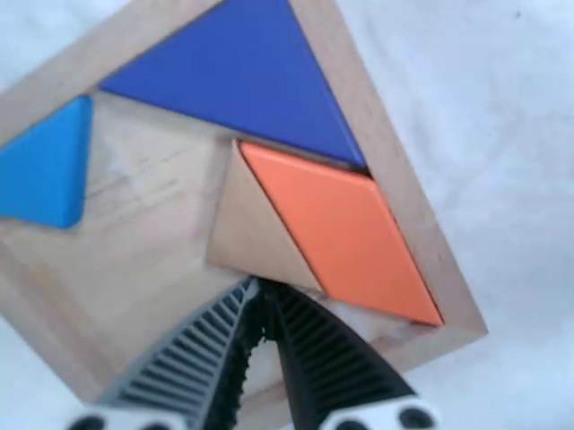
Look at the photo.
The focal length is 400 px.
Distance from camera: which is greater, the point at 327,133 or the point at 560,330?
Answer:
The more distant is the point at 560,330.
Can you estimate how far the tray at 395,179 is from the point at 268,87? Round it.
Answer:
Best guess: 4 centimeters.
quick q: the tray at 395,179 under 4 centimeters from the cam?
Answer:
Nope
